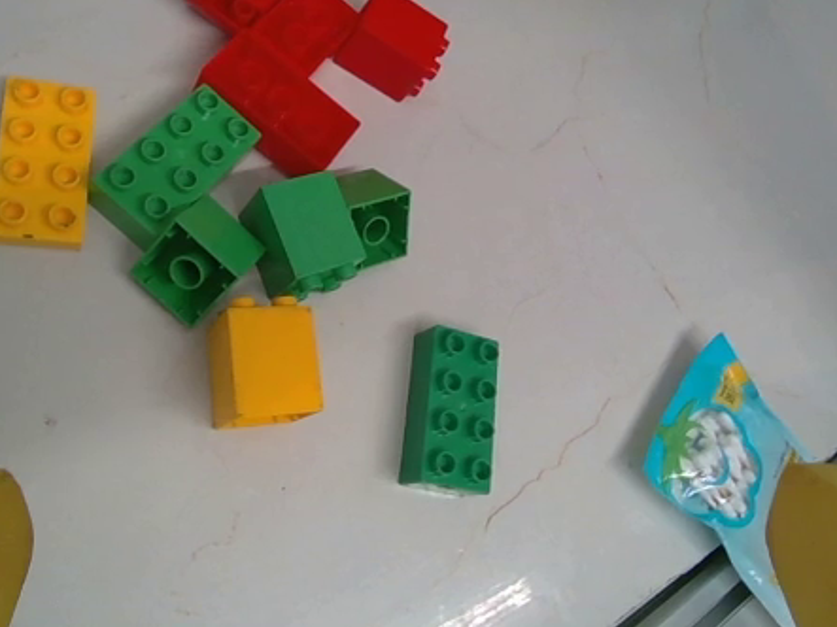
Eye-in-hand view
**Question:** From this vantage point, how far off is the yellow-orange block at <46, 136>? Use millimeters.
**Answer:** Around 272 millimeters.

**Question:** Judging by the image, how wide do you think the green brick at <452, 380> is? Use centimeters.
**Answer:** About 3.5 centimeters, judging by the image.

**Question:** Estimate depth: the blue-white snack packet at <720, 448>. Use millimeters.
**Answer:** Approximately 361 millimeters.

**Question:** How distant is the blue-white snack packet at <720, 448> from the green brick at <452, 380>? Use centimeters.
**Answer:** I'd say 15.5 centimeters.

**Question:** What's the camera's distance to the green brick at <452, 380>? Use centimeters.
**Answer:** That's 30.3 centimeters.

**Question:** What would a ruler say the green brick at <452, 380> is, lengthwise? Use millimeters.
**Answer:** I'd say 61 millimeters.

